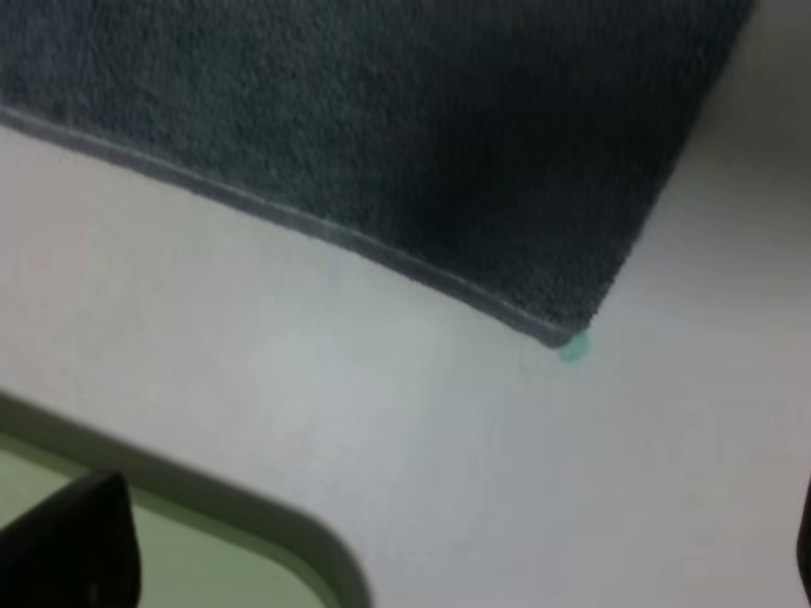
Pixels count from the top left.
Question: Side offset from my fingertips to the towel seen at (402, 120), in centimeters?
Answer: Left by 1.1 centimeters.

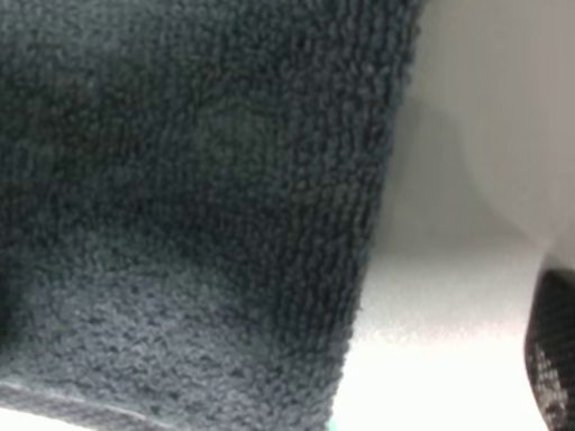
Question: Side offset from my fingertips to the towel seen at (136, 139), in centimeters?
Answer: Left by 1.7 centimeters.

